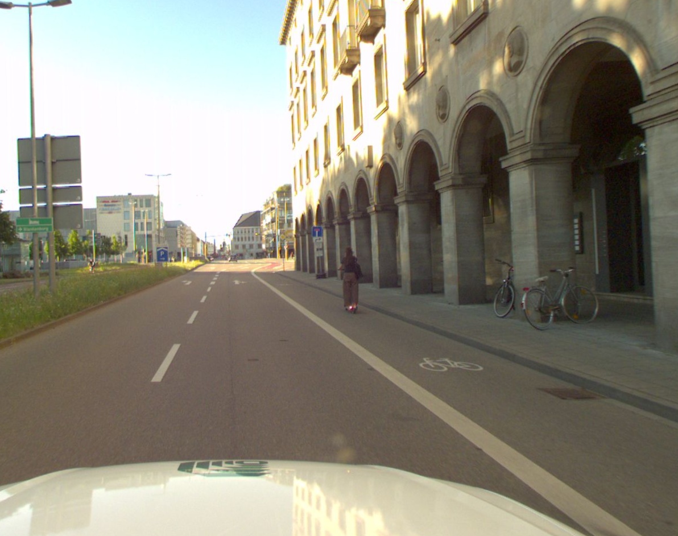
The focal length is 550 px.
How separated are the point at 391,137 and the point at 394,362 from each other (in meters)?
12.8

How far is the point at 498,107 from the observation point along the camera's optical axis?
1239cm

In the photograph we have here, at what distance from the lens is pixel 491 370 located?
7.82 m

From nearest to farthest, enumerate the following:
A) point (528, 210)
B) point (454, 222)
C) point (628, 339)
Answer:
point (628, 339) < point (528, 210) < point (454, 222)

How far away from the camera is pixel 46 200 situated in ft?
50.3

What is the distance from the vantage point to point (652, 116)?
8.38 m

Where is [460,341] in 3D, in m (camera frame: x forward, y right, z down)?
(10.25, 1.93, 1.24)

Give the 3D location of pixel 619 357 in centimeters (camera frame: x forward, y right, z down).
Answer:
(800, 338, 110)

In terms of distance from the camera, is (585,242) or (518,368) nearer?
(518,368)

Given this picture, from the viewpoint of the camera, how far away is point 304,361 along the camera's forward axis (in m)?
8.05

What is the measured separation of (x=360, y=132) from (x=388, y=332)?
46.1 feet

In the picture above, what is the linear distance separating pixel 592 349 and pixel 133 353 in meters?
6.58

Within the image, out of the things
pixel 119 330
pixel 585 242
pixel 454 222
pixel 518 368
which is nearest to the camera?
pixel 518 368

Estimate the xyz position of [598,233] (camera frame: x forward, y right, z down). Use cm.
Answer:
(1518, 601, -87)

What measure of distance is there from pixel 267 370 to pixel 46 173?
39.2 ft

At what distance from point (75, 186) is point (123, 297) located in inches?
191

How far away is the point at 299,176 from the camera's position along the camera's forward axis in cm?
4264

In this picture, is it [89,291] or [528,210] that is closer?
[528,210]

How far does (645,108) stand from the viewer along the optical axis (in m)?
8.42

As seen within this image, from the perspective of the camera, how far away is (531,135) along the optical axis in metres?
11.3

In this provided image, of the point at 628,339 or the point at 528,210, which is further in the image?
the point at 528,210

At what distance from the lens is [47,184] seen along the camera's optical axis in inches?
602

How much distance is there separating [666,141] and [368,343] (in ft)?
16.2
